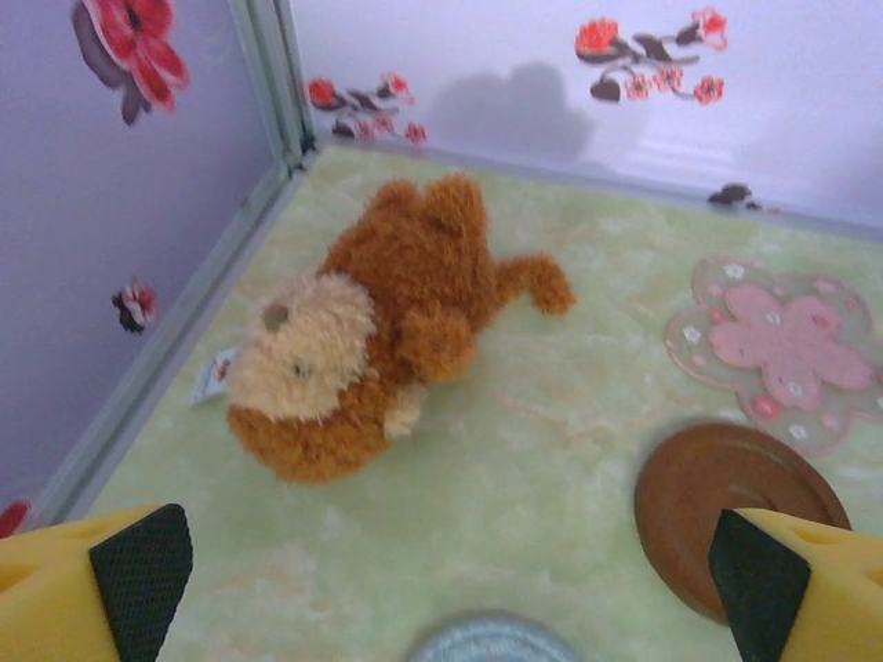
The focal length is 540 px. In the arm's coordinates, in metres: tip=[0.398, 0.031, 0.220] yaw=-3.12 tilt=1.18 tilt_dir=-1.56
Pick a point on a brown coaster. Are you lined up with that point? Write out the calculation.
Brown coaster: pixel (687, 499)
Spot straight below the gripper: (438, 661)
Offset right in the picture ≈ 0.134 m
Offset up in the picture ≈ 0.076 m
Picture right, in the arm's axes = (cos(yaw), sin(yaw)) = (cos(-3.12), sin(-3.12)) = (-1.000, -0.022)
Picture up, in the arm's axes = (-sin(yaw), cos(yaw)) = (0.022, -1.000)
Move = offset right · picture right + offset up · picture up = 0.134 · (-1.000, -0.022) + 0.076 · (0.022, -1.000) = (-0.132, -0.079) m
Target = tip + move = (0.398, 0.031) + (-0.132, -0.079) = (0.266, -0.048) m
Distance to move = √((-0.132)² + (-0.079)²) = 0.154 m
Lined up (within 0.02 m)? 0.154 ≥ 0.02, so no
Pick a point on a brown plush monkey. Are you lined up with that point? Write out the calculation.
Brown plush monkey: pixel (373, 331)
Spot straight below the gripper: (438, 661)
Offset right in the picture ≈ -0.035 m
Offset up in the picture ≈ 0.130 m
Picture right, in the arm's axes = (cos(yaw), sin(yaw)) = (cos(-3.12), sin(-3.12)) = (-1.000, -0.022)
Picture up, in the arm's axes = (-sin(yaw), cos(yaw)) = (0.022, -1.000)
Move = offset right · picture right + offset up · picture up = -0.035 · (-1.000, -0.022) + 0.130 · (0.022, -1.000) = (0.038, -0.129) m
Target = tip + move = (0.398, 0.031) + (0.038, -0.129) = (0.436, -0.098) m
Distance to move = √(0.038² + (-0.129)²) = 0.134 m
Lined up (within 0.02 m)? 0.134 ≥ 0.02, so no
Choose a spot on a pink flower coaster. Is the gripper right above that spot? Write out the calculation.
Pink flower coaster: pixel (780, 345)
Spot straight below the gripper: (438, 661)
Offset right in the picture ≈ 0.226 m
Offset up in the picture ≈ 0.184 m
Picture right, in the arm's axes = (cos(yaw), sin(yaw)) = (cos(-3.12), sin(-3.12)) = (-1.000, -0.022)
Picture up, in the arm's axes = (-sin(yaw), cos(yaw)) = (0.022, -1.000)
Move = offset right · picture right + offset up · picture up = 0.226 · (-1.000, -0.022) + 0.184 · (0.022, -1.000) = (-0.222, -0.189) m
Target = tip + move = (0.398, 0.031) + (-0.222, -0.189) = (0.176, -0.158) m
Distance to move = √((-0.222)² + (-0.189)²) = 0.292 m
Lined up (within 0.02 m)? 0.292 ≥ 0.02, so no
